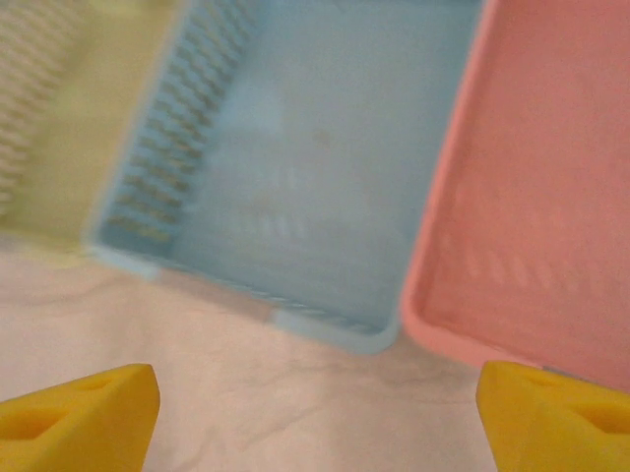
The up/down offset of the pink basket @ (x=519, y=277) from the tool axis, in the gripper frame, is 6cm down.
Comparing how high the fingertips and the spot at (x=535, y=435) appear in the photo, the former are higher.
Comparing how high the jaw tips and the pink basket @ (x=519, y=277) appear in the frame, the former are lower.
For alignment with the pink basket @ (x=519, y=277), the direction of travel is right.
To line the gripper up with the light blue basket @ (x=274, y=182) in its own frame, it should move 3cm to the left and 3cm down.
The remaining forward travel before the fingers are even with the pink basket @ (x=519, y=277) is 14cm.
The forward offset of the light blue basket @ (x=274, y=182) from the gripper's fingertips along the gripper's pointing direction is 24cm.
